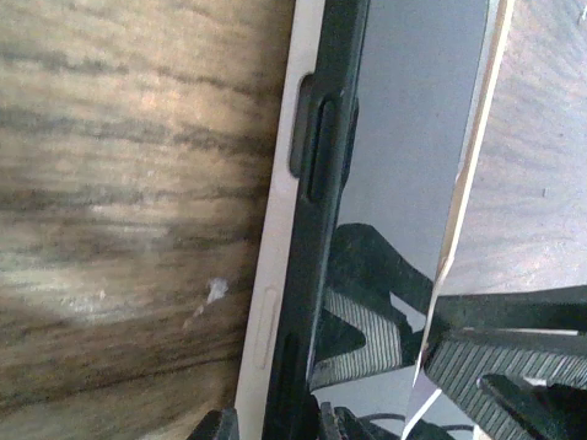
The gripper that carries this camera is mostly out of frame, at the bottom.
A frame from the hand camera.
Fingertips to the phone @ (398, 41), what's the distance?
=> 8.1 cm, roughly.
